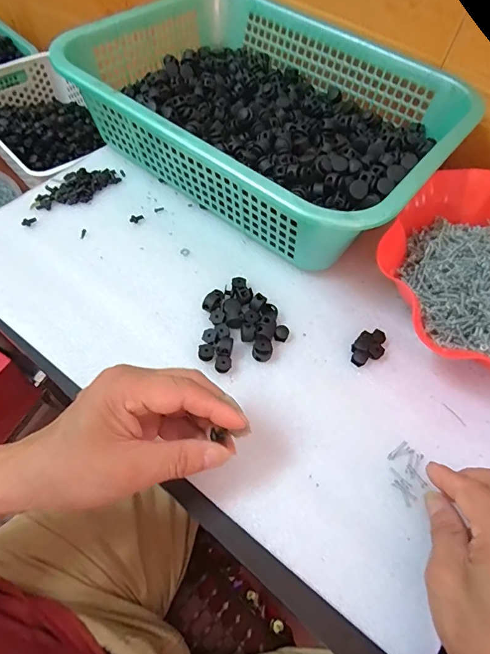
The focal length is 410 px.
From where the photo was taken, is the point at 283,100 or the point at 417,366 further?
the point at 283,100

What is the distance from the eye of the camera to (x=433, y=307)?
1.176 ft

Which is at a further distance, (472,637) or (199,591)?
(199,591)

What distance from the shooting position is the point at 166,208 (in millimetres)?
448

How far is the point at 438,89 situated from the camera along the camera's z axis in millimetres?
459

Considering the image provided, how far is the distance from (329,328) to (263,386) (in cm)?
8.7

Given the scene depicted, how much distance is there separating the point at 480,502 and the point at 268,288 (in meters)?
0.240

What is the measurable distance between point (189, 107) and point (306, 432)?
36.4cm

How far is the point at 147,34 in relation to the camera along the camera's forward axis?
19.50 inches

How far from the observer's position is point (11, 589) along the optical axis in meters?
0.377

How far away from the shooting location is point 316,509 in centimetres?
30.1

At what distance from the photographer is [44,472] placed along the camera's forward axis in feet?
0.776

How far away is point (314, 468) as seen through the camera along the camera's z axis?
315 mm

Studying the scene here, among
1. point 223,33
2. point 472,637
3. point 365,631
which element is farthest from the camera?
point 223,33

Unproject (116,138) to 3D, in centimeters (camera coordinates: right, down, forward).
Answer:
(-14.3, -21.1, 45.5)

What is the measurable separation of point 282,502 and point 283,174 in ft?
0.939

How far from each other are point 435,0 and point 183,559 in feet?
2.208

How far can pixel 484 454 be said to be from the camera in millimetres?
326

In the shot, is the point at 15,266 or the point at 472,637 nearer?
the point at 472,637

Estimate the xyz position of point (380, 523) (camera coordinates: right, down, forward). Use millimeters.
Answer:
(97, 141, 297)

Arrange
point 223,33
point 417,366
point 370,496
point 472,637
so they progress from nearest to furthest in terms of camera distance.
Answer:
1. point 472,637
2. point 370,496
3. point 417,366
4. point 223,33

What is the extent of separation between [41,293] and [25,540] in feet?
0.806

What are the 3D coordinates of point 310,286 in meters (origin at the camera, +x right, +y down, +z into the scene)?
(0.065, -0.040, 0.407)
